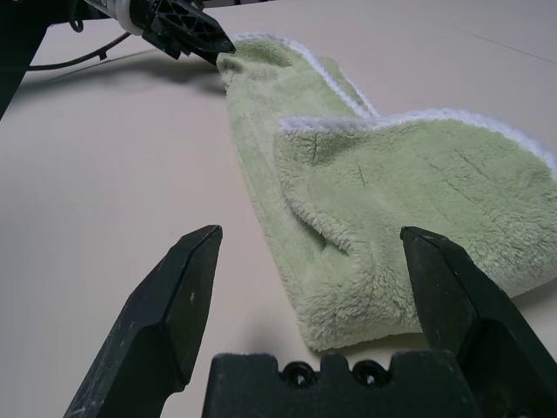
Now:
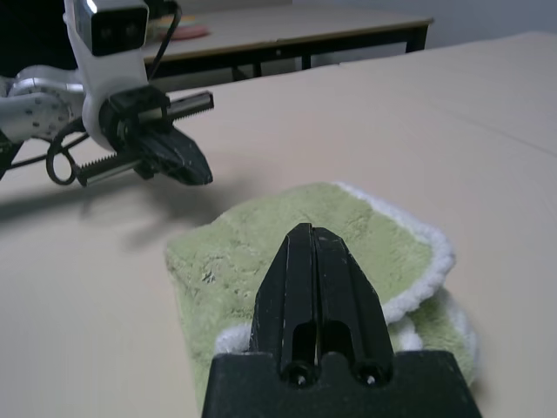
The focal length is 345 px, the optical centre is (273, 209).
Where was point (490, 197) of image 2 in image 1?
[537, 121]
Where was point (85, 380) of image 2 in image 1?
[158, 247]
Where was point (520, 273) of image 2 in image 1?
out of view
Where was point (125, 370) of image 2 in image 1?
hidden
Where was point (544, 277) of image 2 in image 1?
out of view
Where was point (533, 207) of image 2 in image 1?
out of view
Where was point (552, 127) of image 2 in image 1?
out of view
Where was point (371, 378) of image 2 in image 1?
on the gripper
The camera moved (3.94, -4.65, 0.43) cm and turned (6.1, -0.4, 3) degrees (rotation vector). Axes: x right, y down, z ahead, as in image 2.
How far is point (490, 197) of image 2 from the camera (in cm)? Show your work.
Match in image 1: (537, 121)
Lens distortion: small
With the camera's turn undone = (537, 121) rotated by (-6.1, 0.4, -3) degrees = (531, 145)
Shift in y = 145 − 197 = -52 px
Pixels from centre = 145 − 209 = -64 px
Depth = (focal length × move down − pixels from centre × move ahead) / shift = (345 × (-4.65) − (-64) × 0.43) / (-52) = (-1604.25 − (-27.52)) / (-52) = -1576.73 / (-52) = 30.3 cm
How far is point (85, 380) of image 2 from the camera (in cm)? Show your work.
Match in image 1: (158, 247)
Lens distortion: small
With the camera's turn undone = (158, 247) rotated by (-6.1, 0.4, -3) degrees = (162, 291)
Shift in y = 291 − 380 = -89 px
Pixels from centre = 291 − 209 = 82 px
Depth = (focal length × move down − pixels from centre × move ahead) / shift = (345 × (-4.65) − 82 × 0.43) / (-89) = (-1604.25 − 35.26) / (-89) = -1639.51 / (-89) = 18.4 cm
